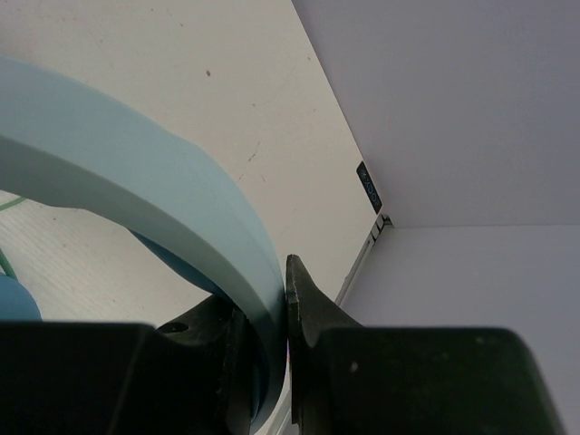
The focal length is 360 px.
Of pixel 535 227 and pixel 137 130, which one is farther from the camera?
pixel 535 227

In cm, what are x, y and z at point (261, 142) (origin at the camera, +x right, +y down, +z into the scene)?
(-3.9, -10.7, 47.6)

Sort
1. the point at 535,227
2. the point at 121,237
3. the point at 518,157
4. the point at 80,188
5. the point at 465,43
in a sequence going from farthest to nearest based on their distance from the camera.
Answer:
1. the point at 535,227
2. the point at 518,157
3. the point at 465,43
4. the point at 121,237
5. the point at 80,188

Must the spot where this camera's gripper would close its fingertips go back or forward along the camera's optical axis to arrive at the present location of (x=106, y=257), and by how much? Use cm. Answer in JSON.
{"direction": "forward", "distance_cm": 17.7}

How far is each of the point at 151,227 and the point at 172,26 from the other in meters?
0.392

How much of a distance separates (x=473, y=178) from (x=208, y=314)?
611 millimetres

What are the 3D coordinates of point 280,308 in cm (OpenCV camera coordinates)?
(-0.3, 2.5, 10.5)

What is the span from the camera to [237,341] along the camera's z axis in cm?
7.8

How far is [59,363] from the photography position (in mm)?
32

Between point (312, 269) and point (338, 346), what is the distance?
0.515 meters

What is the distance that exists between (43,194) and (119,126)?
0.019 metres

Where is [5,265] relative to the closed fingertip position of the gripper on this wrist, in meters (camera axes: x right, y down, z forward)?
(-0.213, 0.016, 0.121)

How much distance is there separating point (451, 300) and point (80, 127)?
597 mm

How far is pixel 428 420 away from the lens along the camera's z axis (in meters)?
0.029

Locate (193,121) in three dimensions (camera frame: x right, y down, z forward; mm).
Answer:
(-109, -114, 400)

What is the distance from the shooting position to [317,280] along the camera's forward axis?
21.85 inches

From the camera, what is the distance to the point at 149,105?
362 mm

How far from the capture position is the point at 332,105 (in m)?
0.601

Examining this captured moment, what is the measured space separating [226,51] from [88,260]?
0.293 metres

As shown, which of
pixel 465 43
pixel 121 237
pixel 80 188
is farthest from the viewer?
pixel 465 43

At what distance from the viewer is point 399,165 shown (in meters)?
0.649

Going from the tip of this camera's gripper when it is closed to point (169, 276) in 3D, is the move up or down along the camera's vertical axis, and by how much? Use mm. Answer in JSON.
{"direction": "down", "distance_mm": 40}

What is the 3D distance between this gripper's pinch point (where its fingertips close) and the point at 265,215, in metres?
0.330

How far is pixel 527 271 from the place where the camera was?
539mm

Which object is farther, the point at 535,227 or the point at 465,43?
the point at 535,227

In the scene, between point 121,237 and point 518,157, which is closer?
point 121,237

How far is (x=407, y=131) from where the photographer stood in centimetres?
59.5
